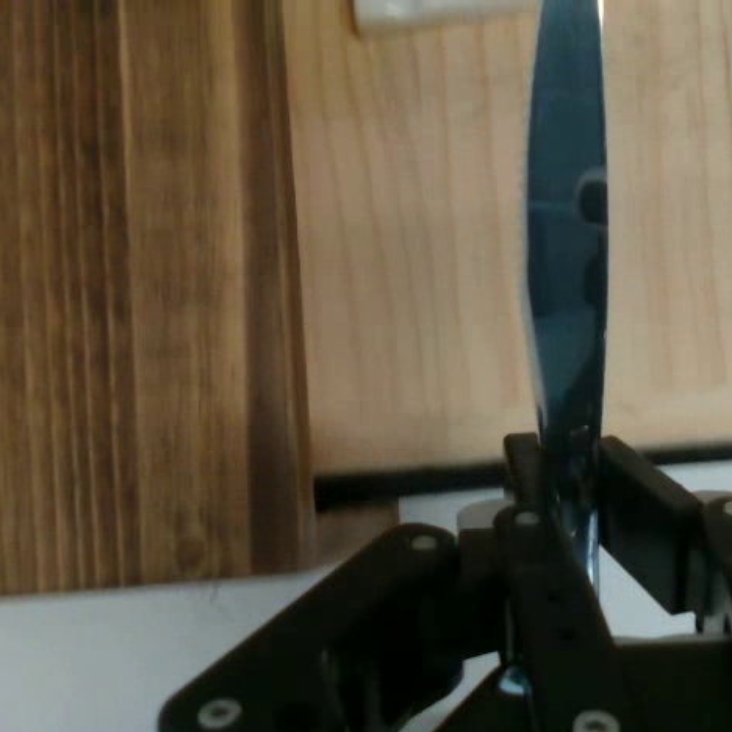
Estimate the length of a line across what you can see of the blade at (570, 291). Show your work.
Real size ~ 1.4 cm
Opposite edges: (527, 291), (606, 291)
Size in the image = 606 - 527 = 79 px
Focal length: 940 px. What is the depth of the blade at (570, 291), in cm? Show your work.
Distance = focal length * real size / size in the image = 940 * 1.4 / 79 = 16.7 cm
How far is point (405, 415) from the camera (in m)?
0.388
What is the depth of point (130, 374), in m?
0.288
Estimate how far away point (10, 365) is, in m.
0.295
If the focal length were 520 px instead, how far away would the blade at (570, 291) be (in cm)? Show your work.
Distance = focal length * real size / size in the image = 520 * 1.4 / 79 = 9.2 cm
